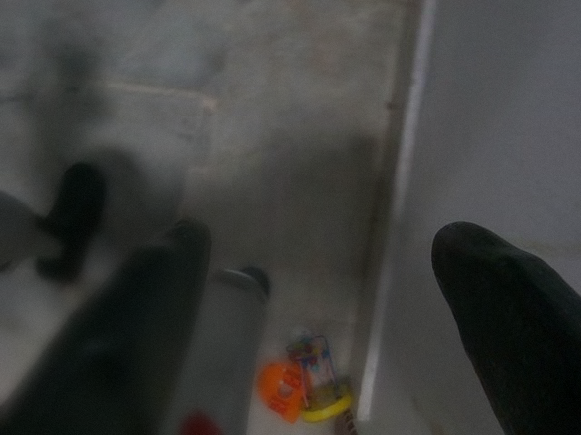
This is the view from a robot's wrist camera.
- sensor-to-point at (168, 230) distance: 91 millimetres.
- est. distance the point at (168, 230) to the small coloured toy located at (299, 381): 584 millimetres.
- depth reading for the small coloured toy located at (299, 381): 604 millimetres.
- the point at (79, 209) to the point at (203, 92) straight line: 275 millimetres.
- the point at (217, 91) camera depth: 625 millimetres.
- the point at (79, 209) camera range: 568 millimetres.
